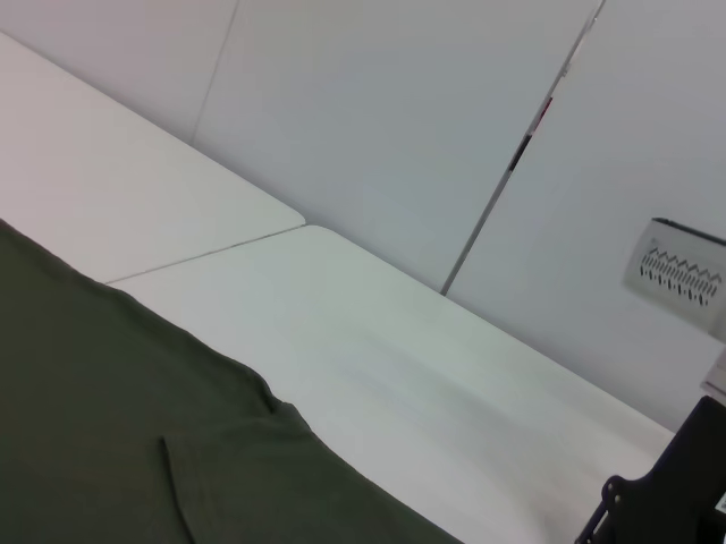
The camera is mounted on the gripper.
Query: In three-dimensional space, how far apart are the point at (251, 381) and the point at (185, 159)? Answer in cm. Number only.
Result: 44
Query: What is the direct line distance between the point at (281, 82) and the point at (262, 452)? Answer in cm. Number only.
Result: 53
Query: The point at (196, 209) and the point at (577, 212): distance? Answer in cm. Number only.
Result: 40
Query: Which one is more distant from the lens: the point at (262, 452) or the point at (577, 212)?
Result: point at (577, 212)
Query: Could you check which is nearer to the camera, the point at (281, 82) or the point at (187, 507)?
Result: point at (187, 507)
